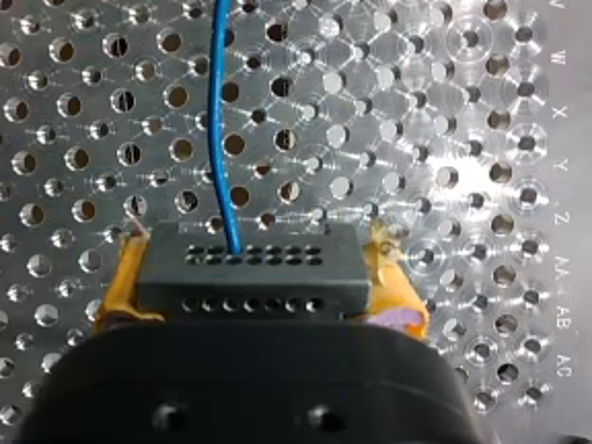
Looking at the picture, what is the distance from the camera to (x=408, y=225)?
24.3 centimetres

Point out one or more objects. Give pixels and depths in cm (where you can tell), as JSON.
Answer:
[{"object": "connector", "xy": [249, 268], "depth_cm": 11.2}, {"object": "blue cable", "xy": [220, 101]}]

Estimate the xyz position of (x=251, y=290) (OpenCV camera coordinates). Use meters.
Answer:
(-0.008, 0.012, 0.109)

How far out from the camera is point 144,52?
0.744 ft

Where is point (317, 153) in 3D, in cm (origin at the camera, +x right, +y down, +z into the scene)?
(0.8, -2.6, 23.7)

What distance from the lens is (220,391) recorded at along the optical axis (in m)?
0.07

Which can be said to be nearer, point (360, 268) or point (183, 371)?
point (183, 371)

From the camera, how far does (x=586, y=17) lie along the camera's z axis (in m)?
0.24

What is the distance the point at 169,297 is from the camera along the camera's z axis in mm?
109

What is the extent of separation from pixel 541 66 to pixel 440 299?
0.312 feet

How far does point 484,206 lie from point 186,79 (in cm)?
12.4

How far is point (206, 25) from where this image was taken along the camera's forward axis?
22.7cm

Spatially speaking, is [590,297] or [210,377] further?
[590,297]

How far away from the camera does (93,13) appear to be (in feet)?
0.73

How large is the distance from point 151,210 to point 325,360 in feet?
0.55

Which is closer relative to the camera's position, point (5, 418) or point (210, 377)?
point (210, 377)

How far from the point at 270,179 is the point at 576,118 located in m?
0.12

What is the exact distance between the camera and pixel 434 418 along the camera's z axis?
73mm
